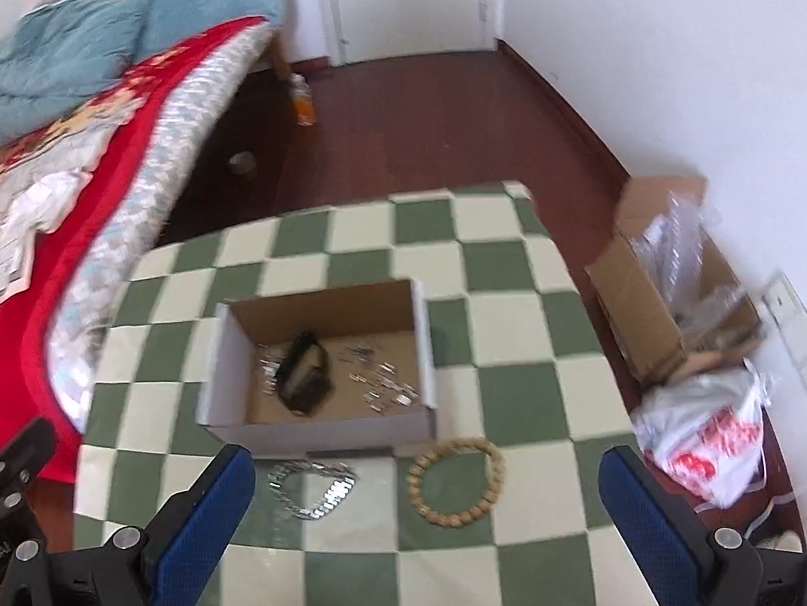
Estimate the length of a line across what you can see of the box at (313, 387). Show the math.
Actual size ≈ 13.2 cm
Edges: (303, 292), (321, 450)
Size in pixels = √((321 - 303)² + (450 - 292)²) = 159 px
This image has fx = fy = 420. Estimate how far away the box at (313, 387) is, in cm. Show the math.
Depth = focal length × actual size / size in pixels = 420 × 13.2 / 159 = 34.9 cm
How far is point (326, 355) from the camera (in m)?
0.367
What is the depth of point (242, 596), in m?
0.257
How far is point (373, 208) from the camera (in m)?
0.493
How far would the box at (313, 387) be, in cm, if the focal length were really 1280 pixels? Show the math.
Depth = focal length × actual size / size in pixels = 1280 × 13.2 / 159 = 106.3 cm
